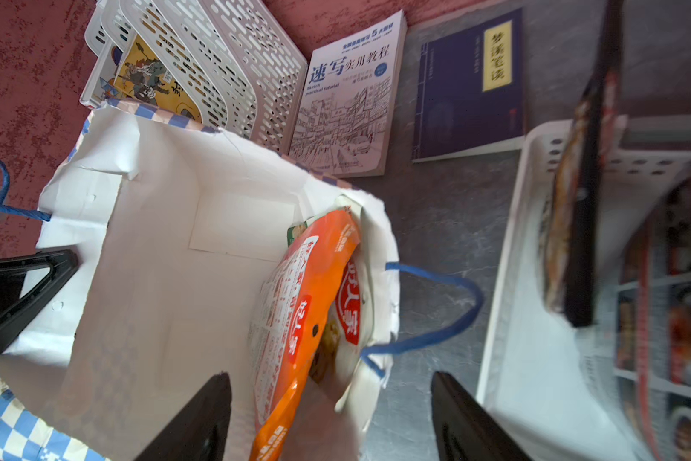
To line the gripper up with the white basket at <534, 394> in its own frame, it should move 19.3 centimetres right and 16.1 centimetres down.
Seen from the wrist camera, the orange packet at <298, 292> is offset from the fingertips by 1.8 centimetres left.
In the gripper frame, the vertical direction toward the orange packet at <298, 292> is down.
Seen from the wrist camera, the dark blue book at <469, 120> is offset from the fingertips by 17.9 centimetres right.
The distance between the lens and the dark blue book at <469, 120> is 36.6 centimetres.
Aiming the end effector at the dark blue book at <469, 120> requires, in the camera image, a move up.
